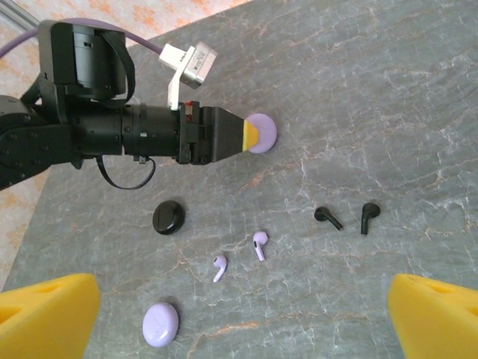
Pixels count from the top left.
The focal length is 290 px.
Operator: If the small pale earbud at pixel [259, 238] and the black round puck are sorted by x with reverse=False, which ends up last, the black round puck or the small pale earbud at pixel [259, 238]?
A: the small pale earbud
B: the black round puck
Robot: A
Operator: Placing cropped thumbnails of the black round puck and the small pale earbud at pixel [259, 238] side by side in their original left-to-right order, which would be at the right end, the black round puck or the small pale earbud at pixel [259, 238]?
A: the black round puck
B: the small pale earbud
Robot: B
